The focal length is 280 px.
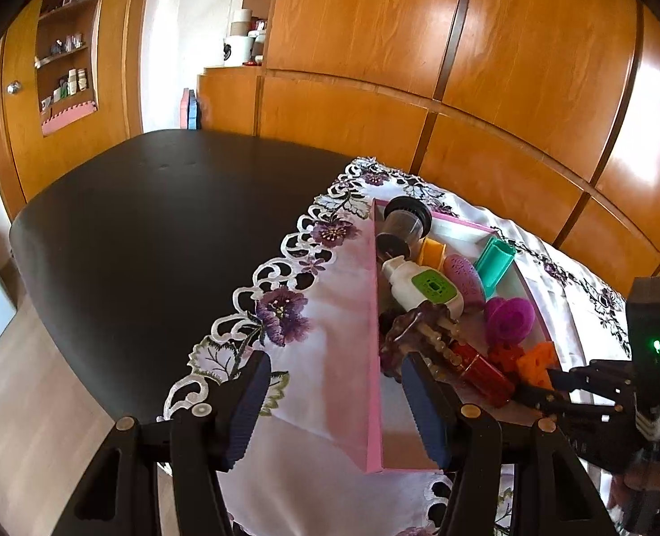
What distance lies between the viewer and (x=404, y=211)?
286 millimetres

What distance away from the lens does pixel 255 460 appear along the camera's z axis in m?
0.138

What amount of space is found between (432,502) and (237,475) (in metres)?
0.134

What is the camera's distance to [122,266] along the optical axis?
24.3 cm

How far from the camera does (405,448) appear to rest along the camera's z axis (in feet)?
0.499

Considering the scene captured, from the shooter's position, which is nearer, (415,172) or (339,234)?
(339,234)

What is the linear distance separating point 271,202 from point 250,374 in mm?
301

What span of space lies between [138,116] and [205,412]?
196.1 centimetres

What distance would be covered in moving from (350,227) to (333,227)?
0.021 meters

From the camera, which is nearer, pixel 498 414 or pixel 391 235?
pixel 498 414

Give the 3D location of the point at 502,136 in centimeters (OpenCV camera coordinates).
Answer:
(33.3, -26.2, 41.4)

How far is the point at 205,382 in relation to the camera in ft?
0.557

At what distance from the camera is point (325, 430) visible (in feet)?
0.524

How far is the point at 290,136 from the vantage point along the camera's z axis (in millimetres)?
586

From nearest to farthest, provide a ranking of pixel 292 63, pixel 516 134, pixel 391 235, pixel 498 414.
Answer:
pixel 498 414, pixel 391 235, pixel 516 134, pixel 292 63

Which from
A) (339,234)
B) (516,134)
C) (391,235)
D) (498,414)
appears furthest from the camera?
(516,134)

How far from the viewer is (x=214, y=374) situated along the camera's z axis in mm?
176

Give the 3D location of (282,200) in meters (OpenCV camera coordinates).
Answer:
(-0.065, -0.093, 0.367)

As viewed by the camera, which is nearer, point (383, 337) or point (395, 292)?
point (383, 337)

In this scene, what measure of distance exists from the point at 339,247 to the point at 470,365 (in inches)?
7.25

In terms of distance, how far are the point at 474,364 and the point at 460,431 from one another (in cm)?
13.5

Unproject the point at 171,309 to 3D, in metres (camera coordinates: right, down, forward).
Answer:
(-0.141, 0.035, 0.213)

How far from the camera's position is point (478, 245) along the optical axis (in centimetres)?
34.8
